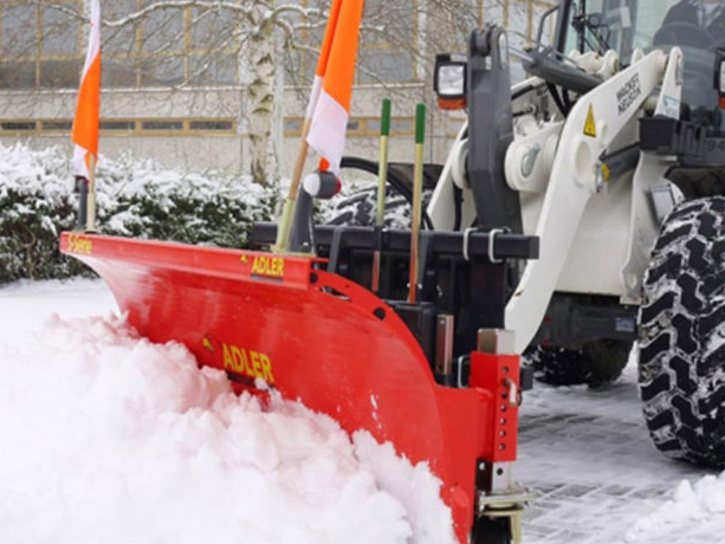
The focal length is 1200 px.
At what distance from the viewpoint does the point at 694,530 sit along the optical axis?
449 centimetres

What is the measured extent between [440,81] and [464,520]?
2.21 m

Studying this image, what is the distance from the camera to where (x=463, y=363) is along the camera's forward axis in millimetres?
4105

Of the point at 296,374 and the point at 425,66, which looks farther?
the point at 425,66

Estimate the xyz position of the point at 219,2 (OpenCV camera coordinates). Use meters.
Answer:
(-1.58, -2.96, 13.18)

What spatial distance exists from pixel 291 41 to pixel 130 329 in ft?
31.7

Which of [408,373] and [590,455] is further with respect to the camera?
[590,455]

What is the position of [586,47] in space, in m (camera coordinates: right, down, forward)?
(1.21, -1.22, 6.56)

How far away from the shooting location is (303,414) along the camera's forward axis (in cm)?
403

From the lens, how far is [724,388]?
16.4 feet

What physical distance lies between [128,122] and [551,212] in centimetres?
1818

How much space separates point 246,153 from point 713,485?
1569 centimetres

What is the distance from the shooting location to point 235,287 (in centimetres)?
392

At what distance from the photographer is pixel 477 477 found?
3.70 m

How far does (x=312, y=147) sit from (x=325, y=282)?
0.37 metres

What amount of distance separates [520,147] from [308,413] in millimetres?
1608

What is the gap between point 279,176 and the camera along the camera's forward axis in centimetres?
1273

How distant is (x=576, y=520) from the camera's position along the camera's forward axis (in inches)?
180

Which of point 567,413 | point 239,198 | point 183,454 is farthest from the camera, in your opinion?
point 239,198

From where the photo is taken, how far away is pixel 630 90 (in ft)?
18.1

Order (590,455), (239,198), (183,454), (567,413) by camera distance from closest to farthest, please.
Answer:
1. (183,454)
2. (590,455)
3. (567,413)
4. (239,198)

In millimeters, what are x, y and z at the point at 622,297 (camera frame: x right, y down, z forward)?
(1152, 112, 5368)

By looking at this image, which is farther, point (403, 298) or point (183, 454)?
point (403, 298)
